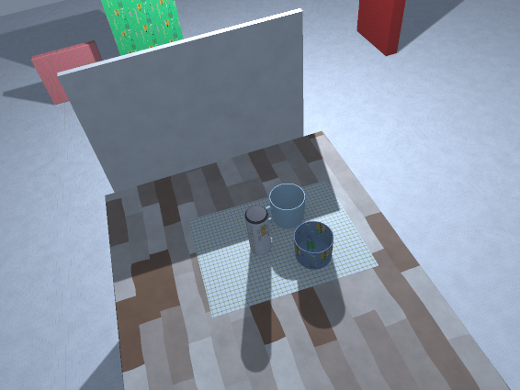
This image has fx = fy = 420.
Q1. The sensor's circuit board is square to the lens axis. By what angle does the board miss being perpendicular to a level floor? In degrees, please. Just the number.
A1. 49

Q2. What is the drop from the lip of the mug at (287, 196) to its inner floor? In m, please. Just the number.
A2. 0.076

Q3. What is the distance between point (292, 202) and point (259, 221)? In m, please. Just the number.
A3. 0.211

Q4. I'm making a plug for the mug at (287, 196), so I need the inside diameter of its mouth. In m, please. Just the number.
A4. 0.084

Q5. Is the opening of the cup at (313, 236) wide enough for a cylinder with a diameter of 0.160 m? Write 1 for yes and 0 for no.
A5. 0

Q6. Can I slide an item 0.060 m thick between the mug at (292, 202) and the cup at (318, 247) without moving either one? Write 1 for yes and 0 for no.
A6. 0

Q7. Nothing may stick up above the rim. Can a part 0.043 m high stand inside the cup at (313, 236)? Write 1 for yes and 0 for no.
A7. 1

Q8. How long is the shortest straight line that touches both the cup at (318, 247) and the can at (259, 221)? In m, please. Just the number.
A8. 0.057

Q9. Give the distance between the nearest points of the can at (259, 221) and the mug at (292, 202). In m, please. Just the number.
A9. 0.028

